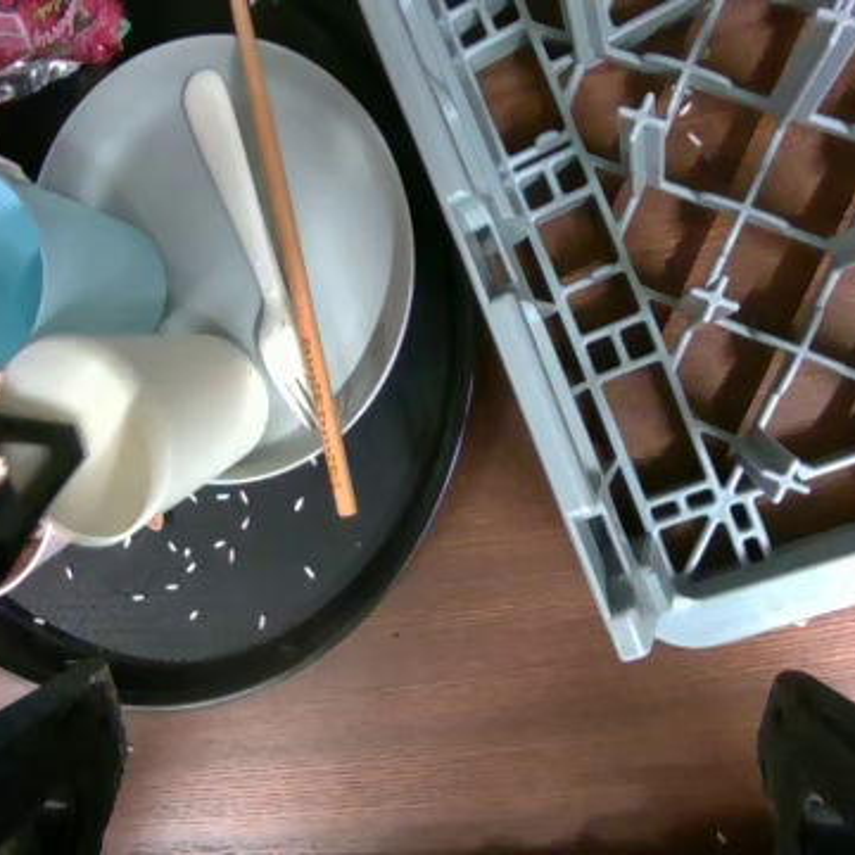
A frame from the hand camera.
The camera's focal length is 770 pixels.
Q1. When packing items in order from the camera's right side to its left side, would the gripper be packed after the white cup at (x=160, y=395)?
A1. No.

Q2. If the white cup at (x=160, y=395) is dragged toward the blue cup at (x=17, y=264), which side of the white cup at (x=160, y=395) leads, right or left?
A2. Left.

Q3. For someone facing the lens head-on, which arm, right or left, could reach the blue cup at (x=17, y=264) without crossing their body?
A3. Right.

